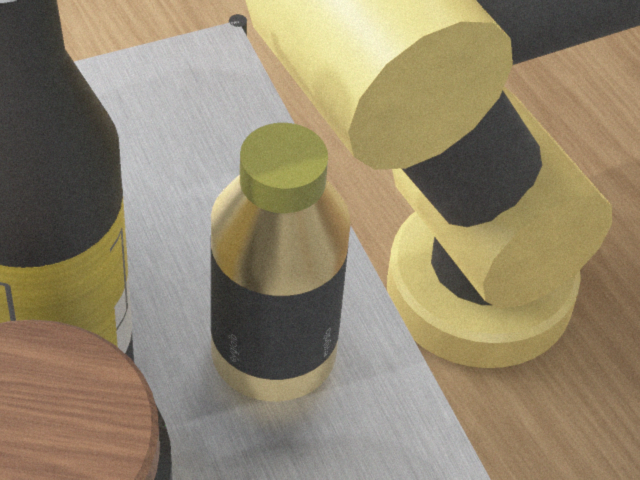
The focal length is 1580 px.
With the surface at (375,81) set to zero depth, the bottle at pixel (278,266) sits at -16.3 cm.
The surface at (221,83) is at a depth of 71.5 cm.
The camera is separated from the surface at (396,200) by 106.7 cm.
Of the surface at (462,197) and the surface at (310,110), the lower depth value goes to the surface at (462,197).
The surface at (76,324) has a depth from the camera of 53.1 cm.
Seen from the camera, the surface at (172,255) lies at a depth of 65.2 cm.
